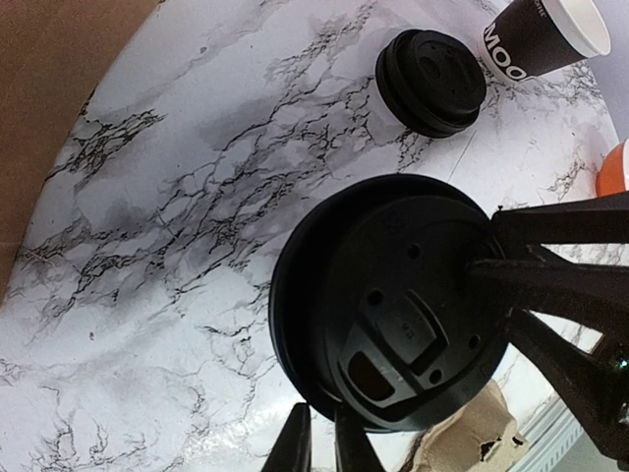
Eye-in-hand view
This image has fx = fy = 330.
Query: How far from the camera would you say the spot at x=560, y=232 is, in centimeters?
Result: 8.2 centimeters
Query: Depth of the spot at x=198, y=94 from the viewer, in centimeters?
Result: 19.0 centimeters
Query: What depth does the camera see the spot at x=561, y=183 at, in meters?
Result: 0.286 meters
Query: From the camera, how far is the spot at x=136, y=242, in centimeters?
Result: 17.8 centimeters
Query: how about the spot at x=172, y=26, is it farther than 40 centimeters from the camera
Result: Nope
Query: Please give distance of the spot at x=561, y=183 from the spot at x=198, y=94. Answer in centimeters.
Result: 35.1 centimeters
